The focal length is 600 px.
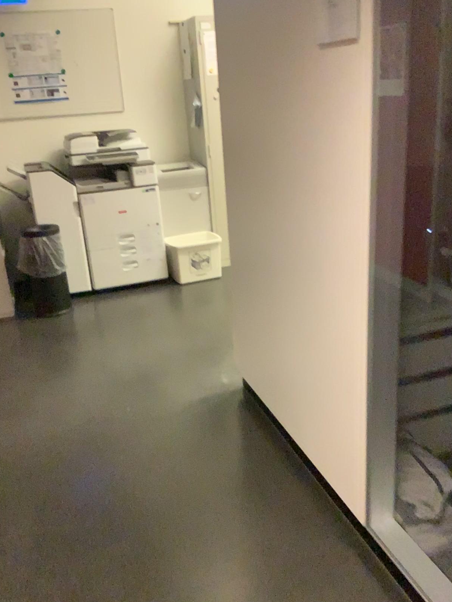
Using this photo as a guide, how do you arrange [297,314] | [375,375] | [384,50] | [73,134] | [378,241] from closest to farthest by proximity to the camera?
1. [384,50]
2. [378,241]
3. [375,375]
4. [297,314]
5. [73,134]

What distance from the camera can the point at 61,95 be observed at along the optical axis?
4657mm

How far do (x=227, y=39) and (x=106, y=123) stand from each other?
9.06 feet

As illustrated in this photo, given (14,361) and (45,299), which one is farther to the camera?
(45,299)

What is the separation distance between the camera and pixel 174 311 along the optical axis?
4130 millimetres

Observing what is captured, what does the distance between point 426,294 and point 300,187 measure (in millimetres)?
623

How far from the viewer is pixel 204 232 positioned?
4.82 meters

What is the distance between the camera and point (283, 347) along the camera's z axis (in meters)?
2.31

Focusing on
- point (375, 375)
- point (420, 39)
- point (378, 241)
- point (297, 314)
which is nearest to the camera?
point (378, 241)

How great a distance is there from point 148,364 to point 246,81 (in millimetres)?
1683

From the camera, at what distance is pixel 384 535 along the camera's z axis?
1795 millimetres

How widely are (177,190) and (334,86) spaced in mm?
3186

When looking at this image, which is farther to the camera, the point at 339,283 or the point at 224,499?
the point at 224,499

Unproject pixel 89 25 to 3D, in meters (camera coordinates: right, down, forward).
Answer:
(-1.05, -2.13, 4.65)

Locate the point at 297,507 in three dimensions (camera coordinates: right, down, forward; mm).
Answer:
(254, 735, 2125)

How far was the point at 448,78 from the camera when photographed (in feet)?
8.57

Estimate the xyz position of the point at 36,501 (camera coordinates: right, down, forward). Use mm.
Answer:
(-712, 756, 2253)

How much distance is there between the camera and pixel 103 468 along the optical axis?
7.96 feet

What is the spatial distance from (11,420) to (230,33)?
1.98 meters

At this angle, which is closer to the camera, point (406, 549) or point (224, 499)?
point (406, 549)

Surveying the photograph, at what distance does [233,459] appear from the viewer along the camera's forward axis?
243 centimetres

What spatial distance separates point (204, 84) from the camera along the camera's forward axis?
4.57 metres

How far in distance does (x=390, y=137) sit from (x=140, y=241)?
128 inches
